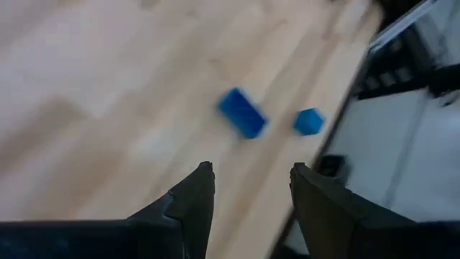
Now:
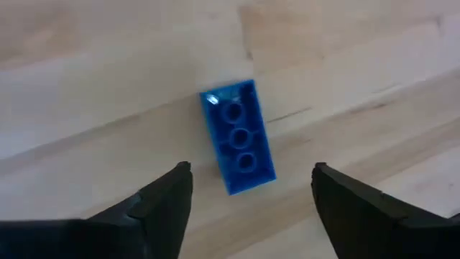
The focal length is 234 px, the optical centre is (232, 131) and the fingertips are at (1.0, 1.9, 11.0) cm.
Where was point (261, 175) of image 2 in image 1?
[265, 123]
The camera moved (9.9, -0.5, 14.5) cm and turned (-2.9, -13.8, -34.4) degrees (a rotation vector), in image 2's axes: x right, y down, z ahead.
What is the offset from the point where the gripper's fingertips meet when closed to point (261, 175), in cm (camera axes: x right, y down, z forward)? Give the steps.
Same point in image 1: (265, 123)
Lens distortion: small
Corrected for the turn = (265, 123) rotated by (2.9, 13.8, 34.4) degrees = (324, 150)
Disparity in x = 324 - 261 = 63 px
Pixels from centre = 324 - 232 = 92 px
Depth = (focal length * move right - pixels from centre * move ahead) / disparity = (234 * 9.9 - 92 * 14.5) / 63 = (2316.6 - 1334) / 63 = 982.6 / 63 = 15.6 cm
Right of the camera = (x - centre x) * depth / focal length = (261 - 232) * 15.6 / 234 = 1.9 cm
Down from the camera = (y - centre y) * depth / focal length = (175 - 131) * 15.6 / 234 = 2.9 cm
Offset = (right, down, depth) - fingertips = (1.9, 2.9, 15.6) - (1.0, 1.9, 11.0) = (0.9, 1.0, 4.6) cm
Would the fingertips close on that exact spot? no
